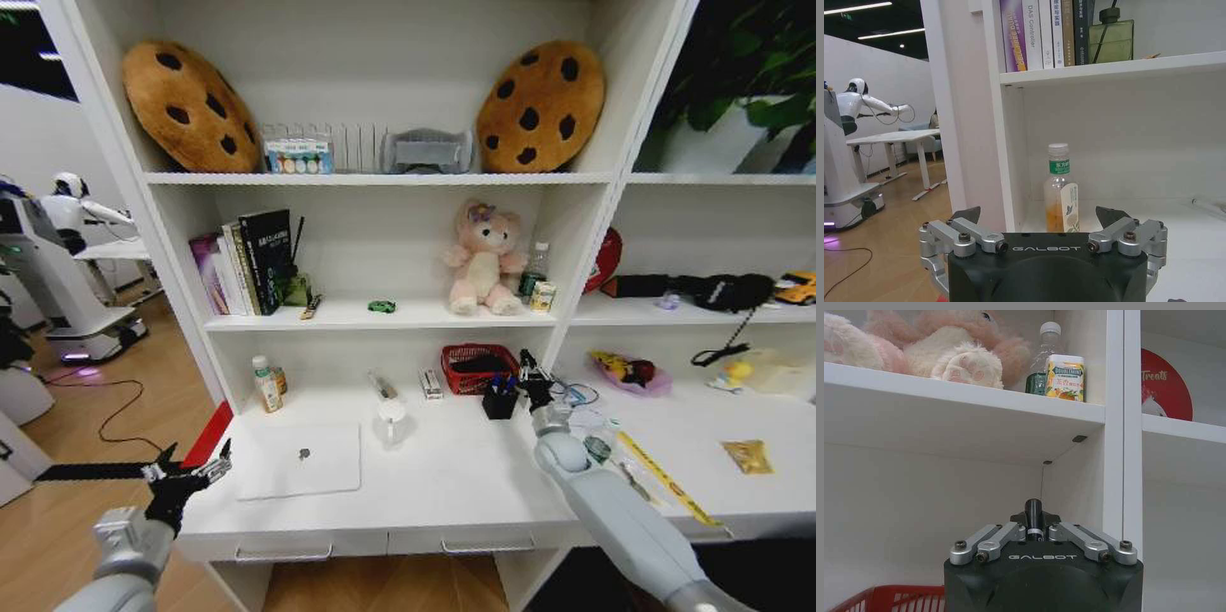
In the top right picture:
depth reading for the bottle seen at x=1061, y=198	0.5 meters
pixel x=859, y=220 vs pixel x=899, y=187 nearer	pixel x=859, y=220
the bottle seen at x=1061, y=198 ↔ pixel x=899, y=187 distance	3.5 meters
